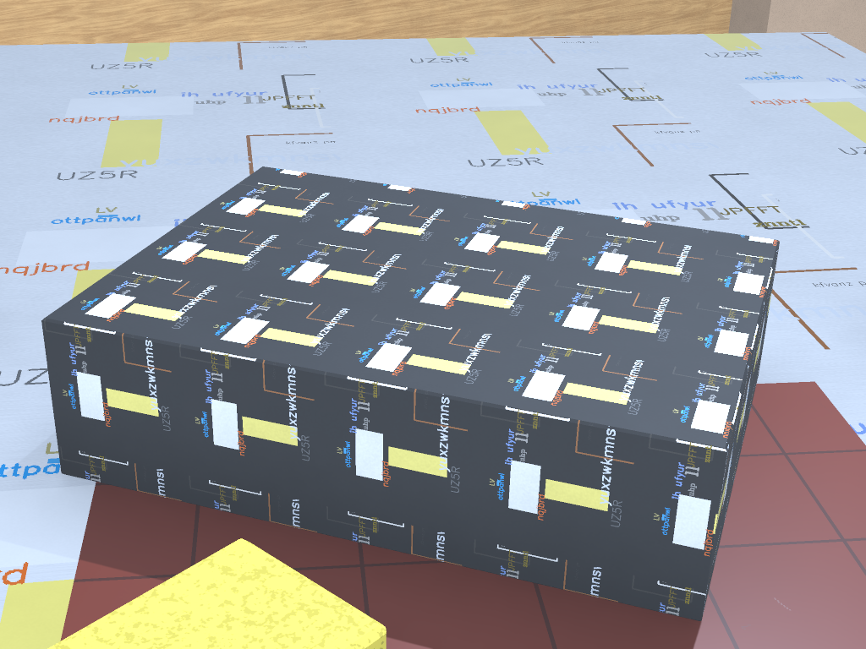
the box at (430,379) distance from viewpoint ... 382 millimetres
camera range to point (165,640) ... 312 millimetres
point (581,518) distance to camera ... 375 millimetres
depth of point (140,324) ... 411 millimetres
